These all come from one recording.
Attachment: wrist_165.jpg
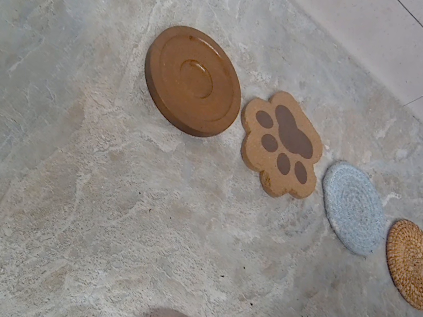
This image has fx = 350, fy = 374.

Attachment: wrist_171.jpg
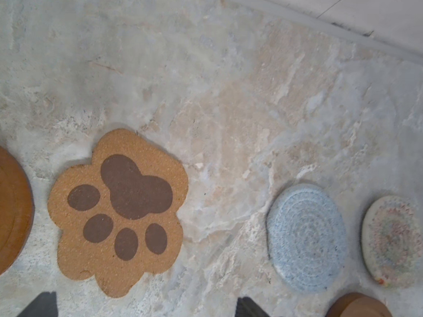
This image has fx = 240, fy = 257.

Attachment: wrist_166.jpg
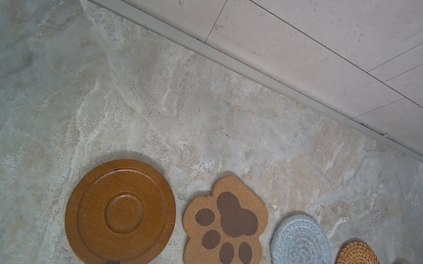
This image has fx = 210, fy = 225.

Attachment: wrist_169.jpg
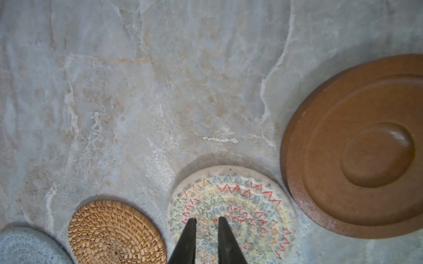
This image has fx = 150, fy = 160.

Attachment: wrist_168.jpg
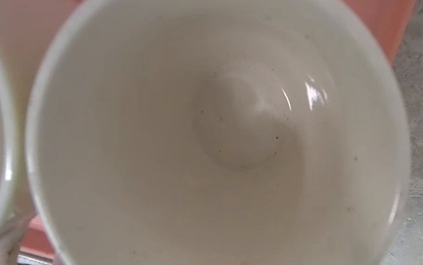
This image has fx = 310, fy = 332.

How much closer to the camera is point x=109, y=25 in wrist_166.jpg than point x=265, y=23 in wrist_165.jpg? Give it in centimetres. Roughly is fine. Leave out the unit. 21
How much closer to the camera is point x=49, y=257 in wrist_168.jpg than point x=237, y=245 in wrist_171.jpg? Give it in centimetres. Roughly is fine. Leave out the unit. 5
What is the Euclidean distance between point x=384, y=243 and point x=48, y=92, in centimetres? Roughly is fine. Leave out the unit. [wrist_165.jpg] 44
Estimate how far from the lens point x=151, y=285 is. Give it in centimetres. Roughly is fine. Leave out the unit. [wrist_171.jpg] 20
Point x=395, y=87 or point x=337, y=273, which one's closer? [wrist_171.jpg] point x=337, y=273
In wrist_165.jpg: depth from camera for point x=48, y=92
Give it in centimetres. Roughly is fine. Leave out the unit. 27
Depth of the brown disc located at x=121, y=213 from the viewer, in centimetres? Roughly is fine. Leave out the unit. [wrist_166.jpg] 21
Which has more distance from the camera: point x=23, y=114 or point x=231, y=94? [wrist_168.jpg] point x=231, y=94
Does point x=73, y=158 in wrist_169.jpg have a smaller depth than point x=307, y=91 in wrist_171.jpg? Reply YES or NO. YES
